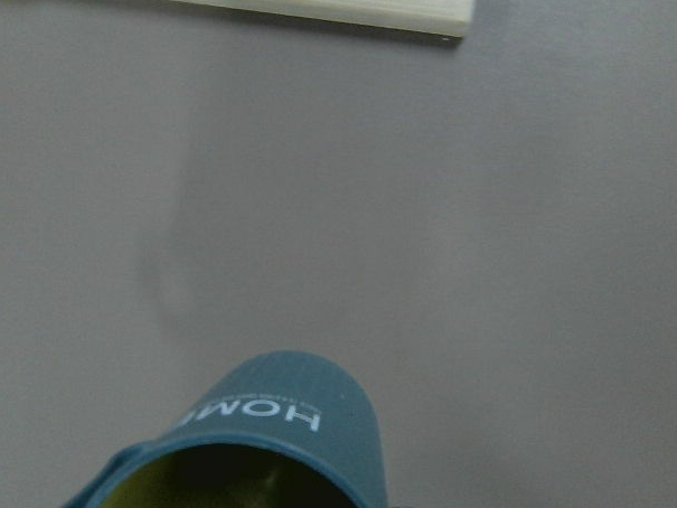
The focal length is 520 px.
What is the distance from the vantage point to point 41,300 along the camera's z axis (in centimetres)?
30.8

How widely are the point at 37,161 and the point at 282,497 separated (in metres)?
0.24

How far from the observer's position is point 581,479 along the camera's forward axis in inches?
10.70

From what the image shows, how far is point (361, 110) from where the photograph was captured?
27.7 cm

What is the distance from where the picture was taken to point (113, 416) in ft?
1.00

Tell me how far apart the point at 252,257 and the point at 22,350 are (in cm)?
15.4

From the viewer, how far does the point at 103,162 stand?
298 mm

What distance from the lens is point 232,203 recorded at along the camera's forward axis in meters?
0.29

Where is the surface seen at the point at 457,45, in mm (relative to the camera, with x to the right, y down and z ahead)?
(62, -109, 269)

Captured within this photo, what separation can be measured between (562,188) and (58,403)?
31.2 centimetres

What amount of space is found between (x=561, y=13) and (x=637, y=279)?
0.14 meters

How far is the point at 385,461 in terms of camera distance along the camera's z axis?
0.28 meters

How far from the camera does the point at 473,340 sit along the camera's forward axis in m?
0.28

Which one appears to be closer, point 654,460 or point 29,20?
point 654,460

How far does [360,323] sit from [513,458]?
0.11m

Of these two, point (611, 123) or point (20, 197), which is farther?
point (20, 197)

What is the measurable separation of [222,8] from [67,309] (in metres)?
0.19

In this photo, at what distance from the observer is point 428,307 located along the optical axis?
0.912ft

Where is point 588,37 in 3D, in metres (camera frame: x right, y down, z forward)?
(0.126, -0.109, 0.261)

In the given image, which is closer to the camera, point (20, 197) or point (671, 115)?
point (671, 115)

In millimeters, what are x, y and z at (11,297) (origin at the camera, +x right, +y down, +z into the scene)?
(-196, 26, 310)
